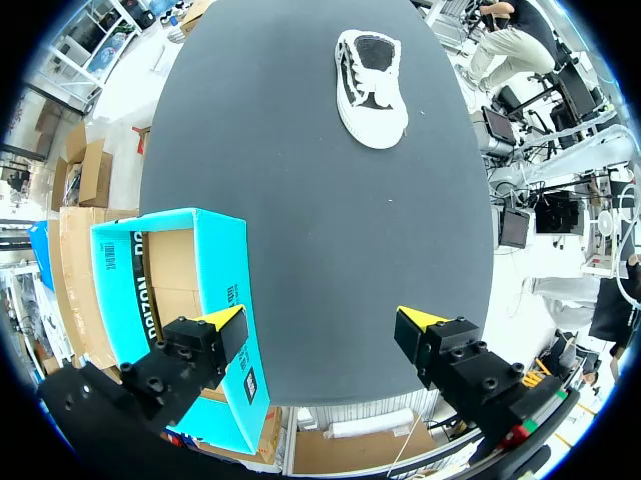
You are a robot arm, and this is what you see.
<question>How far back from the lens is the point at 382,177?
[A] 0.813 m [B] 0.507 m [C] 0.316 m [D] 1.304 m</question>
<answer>[C] 0.316 m</answer>
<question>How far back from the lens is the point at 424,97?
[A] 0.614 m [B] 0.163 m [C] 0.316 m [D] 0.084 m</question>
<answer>[C] 0.316 m</answer>
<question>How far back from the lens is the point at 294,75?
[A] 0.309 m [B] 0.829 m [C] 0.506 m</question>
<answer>[A] 0.309 m</answer>
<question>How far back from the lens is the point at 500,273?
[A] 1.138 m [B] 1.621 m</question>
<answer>[A] 1.138 m</answer>
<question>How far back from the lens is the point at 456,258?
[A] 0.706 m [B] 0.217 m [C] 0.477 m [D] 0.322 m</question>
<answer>[D] 0.322 m</answer>
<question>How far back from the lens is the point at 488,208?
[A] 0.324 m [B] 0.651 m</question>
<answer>[A] 0.324 m</answer>
